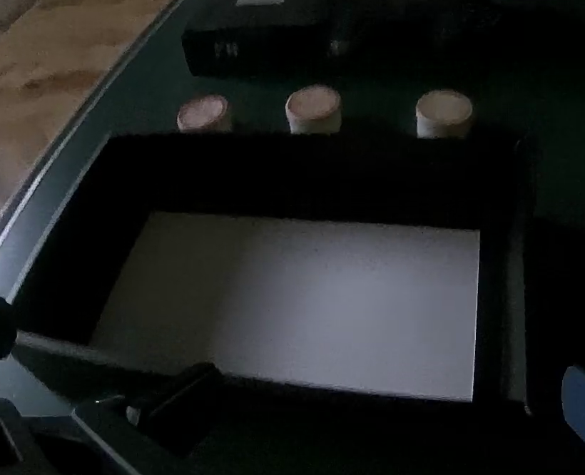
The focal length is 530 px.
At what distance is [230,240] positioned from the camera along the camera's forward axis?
331mm

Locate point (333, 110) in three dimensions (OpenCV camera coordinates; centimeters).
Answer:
(2.8, -9.0, 37.1)

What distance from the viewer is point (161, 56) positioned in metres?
0.520

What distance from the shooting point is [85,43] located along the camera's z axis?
61.9cm

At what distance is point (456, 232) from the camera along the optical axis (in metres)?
0.305

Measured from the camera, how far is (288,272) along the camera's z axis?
0.308m

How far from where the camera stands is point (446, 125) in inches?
13.52

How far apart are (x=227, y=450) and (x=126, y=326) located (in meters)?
0.104

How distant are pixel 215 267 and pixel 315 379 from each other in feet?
0.321

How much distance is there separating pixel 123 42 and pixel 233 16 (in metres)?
0.215

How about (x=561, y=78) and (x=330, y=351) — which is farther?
(x=561, y=78)

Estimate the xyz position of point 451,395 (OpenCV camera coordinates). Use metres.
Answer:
(0.075, 0.077, 0.240)

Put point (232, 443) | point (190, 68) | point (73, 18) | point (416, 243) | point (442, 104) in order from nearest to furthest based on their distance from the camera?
1. point (232, 443)
2. point (416, 243)
3. point (442, 104)
4. point (190, 68)
5. point (73, 18)

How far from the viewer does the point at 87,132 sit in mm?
452

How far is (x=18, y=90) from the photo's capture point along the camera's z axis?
1.880ft

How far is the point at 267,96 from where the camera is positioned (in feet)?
1.425

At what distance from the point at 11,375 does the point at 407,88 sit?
0.358 meters

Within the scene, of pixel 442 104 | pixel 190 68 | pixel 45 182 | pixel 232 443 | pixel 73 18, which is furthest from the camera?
pixel 73 18

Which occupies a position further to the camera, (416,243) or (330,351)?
(416,243)

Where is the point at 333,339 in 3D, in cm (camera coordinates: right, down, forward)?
(2.1, 5.3, 27.4)

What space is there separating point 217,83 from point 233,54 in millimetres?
31

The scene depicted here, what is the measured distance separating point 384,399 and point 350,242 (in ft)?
0.448

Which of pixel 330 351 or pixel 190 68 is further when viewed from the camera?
pixel 190 68
